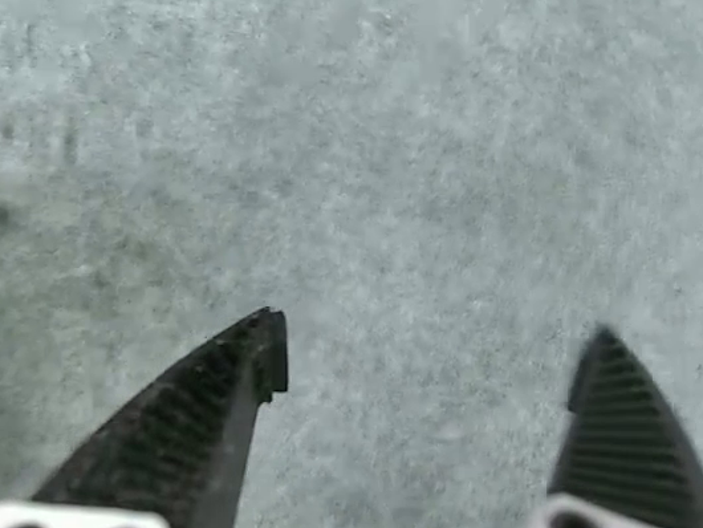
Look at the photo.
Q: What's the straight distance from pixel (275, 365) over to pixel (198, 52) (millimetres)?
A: 171 mm
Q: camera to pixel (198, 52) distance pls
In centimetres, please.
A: 24.8 cm
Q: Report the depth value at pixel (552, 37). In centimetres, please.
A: 29.5 cm
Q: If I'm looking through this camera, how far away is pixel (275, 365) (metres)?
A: 0.127 m
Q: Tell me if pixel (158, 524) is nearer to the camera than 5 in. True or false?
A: true
